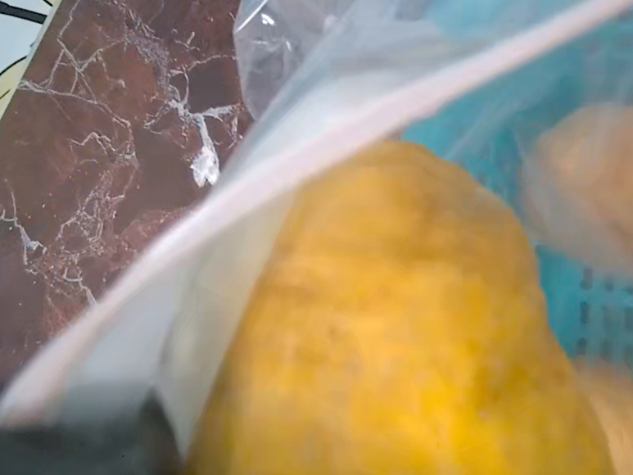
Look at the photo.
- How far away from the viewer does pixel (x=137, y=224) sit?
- approximately 387 millimetres
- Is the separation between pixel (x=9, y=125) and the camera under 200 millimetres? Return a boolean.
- false
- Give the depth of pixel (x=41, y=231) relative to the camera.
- approximately 440 millimetres
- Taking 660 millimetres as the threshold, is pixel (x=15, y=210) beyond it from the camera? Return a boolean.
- false
